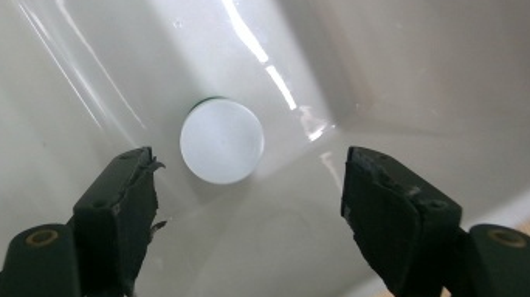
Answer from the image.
Operator: Which half of the photo could you skip when looking for the part of the bin at (11, 84), left or right?
Robot: right
Operator: If a pan meant to centre the bin at (11, 84) went the right way but far too far, which edge of the view would the bin at (11, 84) drift toward, right or left?
Robot: right
